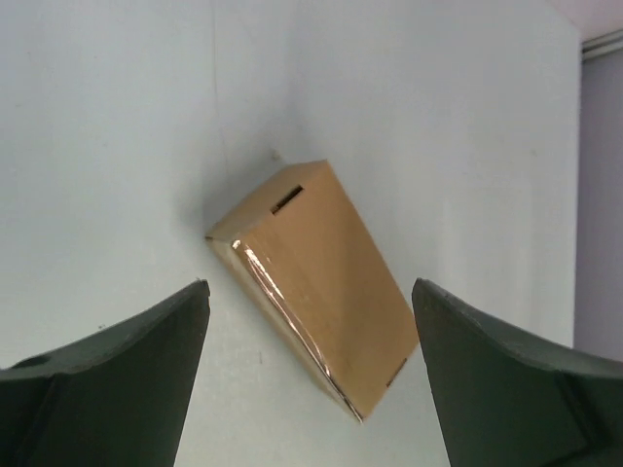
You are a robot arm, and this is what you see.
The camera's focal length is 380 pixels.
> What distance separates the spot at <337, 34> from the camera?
~33.3 centimeters.
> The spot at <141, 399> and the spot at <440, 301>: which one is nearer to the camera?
The spot at <141, 399>.
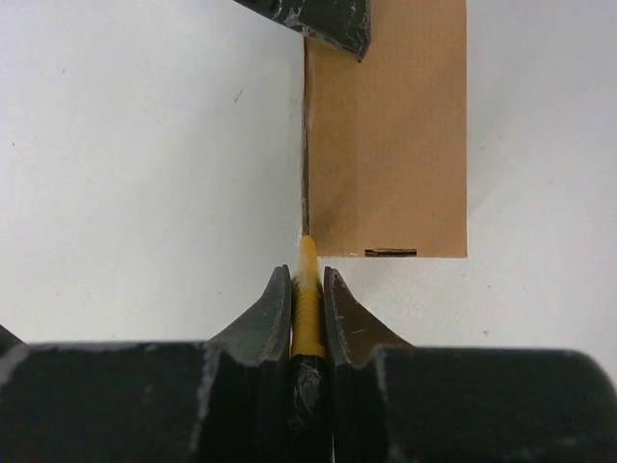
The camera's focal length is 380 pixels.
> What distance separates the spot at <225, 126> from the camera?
~27.5 centimeters.
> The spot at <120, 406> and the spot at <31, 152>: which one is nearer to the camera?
The spot at <120, 406>.
